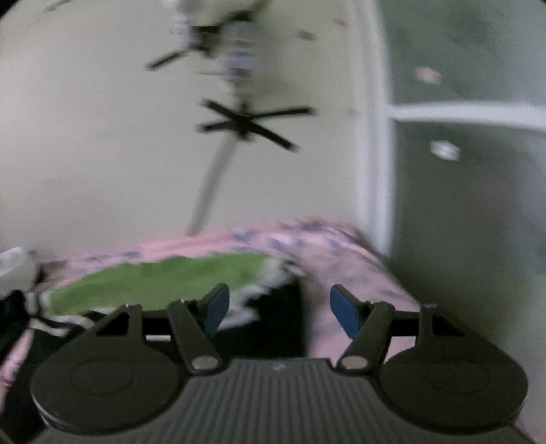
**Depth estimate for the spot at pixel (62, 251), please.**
20 in.

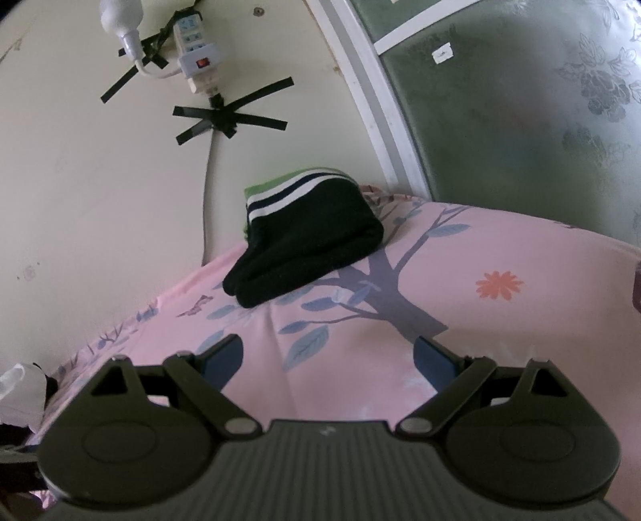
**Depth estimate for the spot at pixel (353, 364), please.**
7 in.

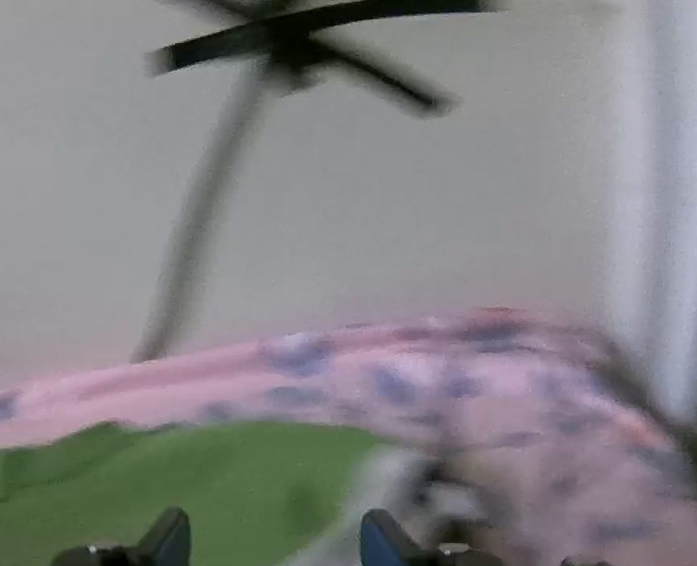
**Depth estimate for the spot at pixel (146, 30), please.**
15 in.

